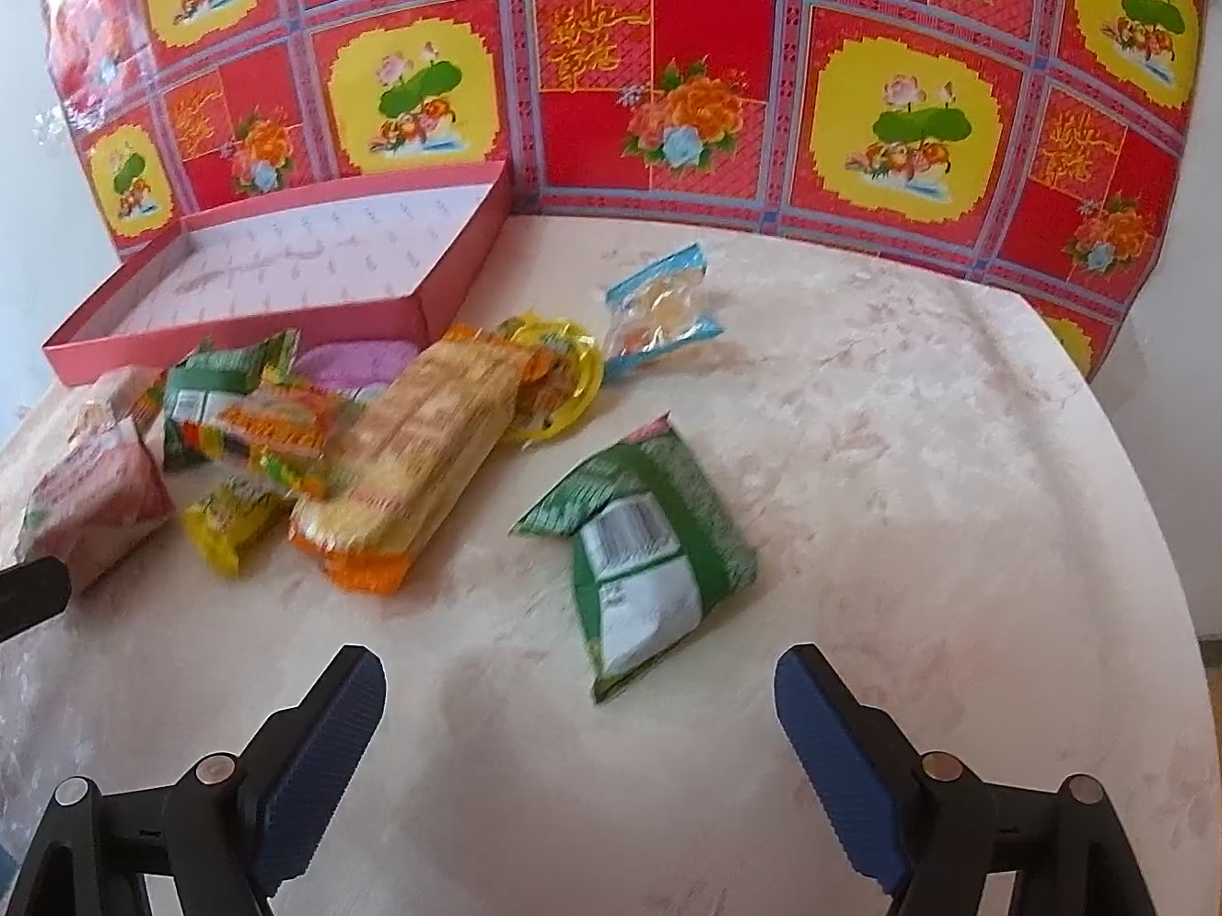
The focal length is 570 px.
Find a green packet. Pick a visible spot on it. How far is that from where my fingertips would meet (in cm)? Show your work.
Where the fingertips would meet: pixel (588, 652), depth ≈ 12.9 cm
Green packet: pixel (660, 550), depth ≈ 12.7 cm
Forward = object depth - fingertip depth = 12.7 - 12.9 = -0.2 cm
Right of the fingertips ≈ 1.6 cm
Down from the fingertips ≈ -2.4 cm
Straight-line distance = sqrt(forward^2 + right^2 + down^2) = sqrt((-0.2)^2 + 1.6^2 + (-2.4)^2) = 2.9 cm
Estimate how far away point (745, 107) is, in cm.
24.9
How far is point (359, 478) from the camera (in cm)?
15.1
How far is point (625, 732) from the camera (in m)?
0.13
